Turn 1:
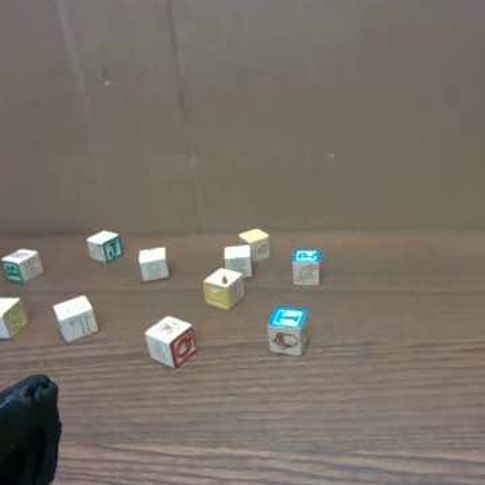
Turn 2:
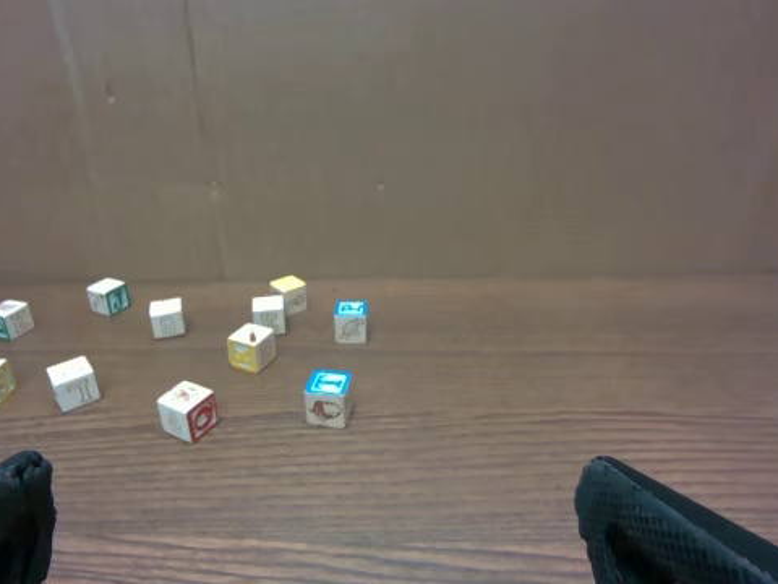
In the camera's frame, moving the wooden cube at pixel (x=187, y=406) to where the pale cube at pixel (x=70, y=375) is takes 10.7 cm left, 1.4 cm up and 4.7 cm forward.
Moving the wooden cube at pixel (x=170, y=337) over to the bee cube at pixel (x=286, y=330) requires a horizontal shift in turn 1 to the right.
